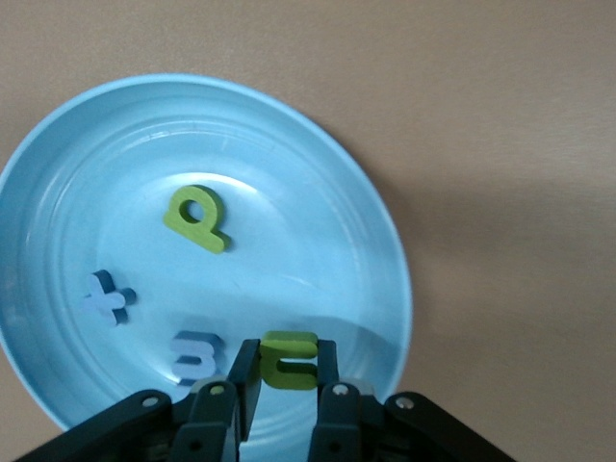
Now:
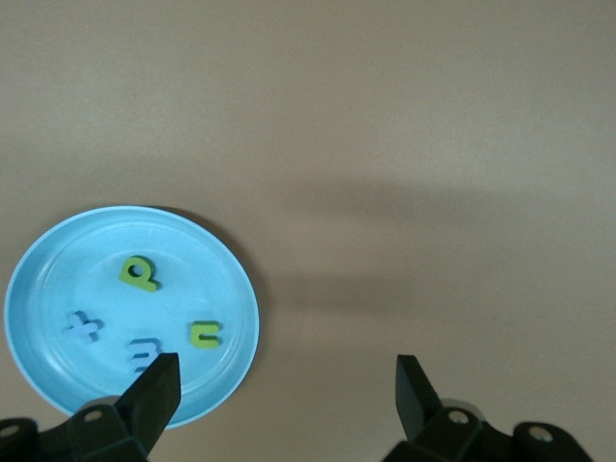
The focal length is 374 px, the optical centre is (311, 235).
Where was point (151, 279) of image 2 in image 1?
[217, 230]
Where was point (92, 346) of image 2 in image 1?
[118, 330]
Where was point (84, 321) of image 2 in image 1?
[107, 289]
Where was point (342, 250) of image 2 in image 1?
[587, 218]
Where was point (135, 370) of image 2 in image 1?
[179, 381]
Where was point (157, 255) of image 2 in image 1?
[231, 188]
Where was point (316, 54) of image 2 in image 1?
out of view
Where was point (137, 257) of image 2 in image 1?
[197, 187]
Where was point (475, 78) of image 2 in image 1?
out of view
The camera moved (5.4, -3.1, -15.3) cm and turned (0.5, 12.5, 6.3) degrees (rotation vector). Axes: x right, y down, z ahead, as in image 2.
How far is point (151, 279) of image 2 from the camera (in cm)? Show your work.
In image 1: (217, 230)
Lens distortion: small
Corrected for the turn = (217, 230) rotated by (-0.5, -12.5, -6.3) degrees = (124, 249)
Parallax in y = 249 − 279 = -30 px
Pixels from centre = 249 − 235 = 14 px
Depth = (focal length × move down − pixels from centre × move ahead) / parallax = (374 × (-3.1) − 14 × (-15.3)) / (-30) = (-1159.4 − (-214.2)) / (-30) = -945.2 / (-30) = 31.5 cm
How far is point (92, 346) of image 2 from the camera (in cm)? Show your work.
In image 1: (118, 330)
Lens distortion: small
Corrected for the turn = (118, 330) rotated by (-0.5, -12.5, -6.3) degrees = (14, 377)
Parallax in x = 14 − 92 = -78 px
Pixels from centre = 14 − 311 = -297 px
Depth = (focal length × move right − pixels from centre × move ahead) / parallax = (374 × 5.4 − (-297) × (-15.3)) / (-78) = (2019.6 − 4544.1) / (-78) = -2524.5 / (-78) = 32.4 cm
